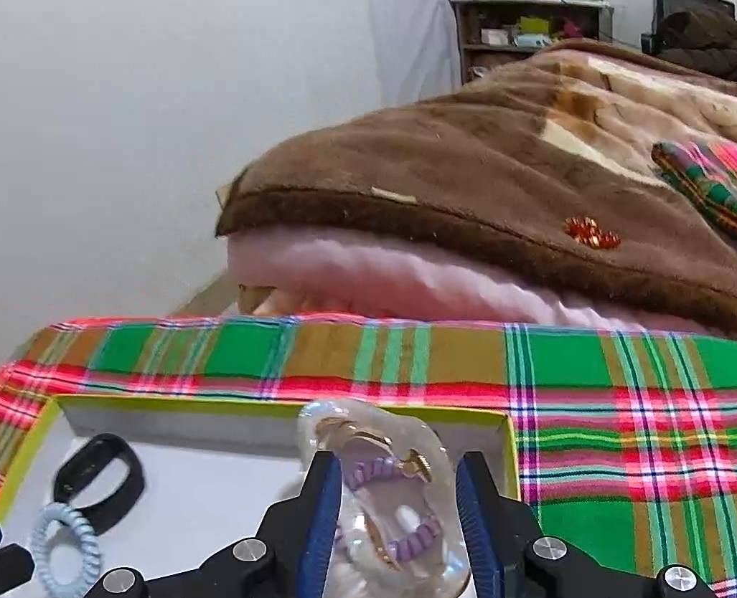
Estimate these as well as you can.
Q1. So how much further back is point (359, 358) than point (257, 560), then? Round it. Don't use digits.
A1. Eighteen centimetres.

Q2. What's the distance from my viewpoint to the small red ornament at (593, 233)? Round it. Don't use digits.
A2. Thirty-seven centimetres.

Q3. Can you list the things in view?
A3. There is a black gripper with blue fingers, a shallow box, a clear pouch holding a purple coil and gold-coloured items, a black band, a light blue coil, plaid cloth, a brown blanket, a small red ornament and a shelf.

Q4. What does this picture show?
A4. A gripper is over a shallow box with a clear pouch and band-like items in it, set on a plaid cloth, with a blanket-covered bed behind.

Q5. depth of the brown blanket at (542, 183)
Round it. Don't use digits.
A5. Forty-two centimetres.

Q6. Which is farther away in this picture, point (486, 170) or point (75, 279)?
A6. Point (75, 279).

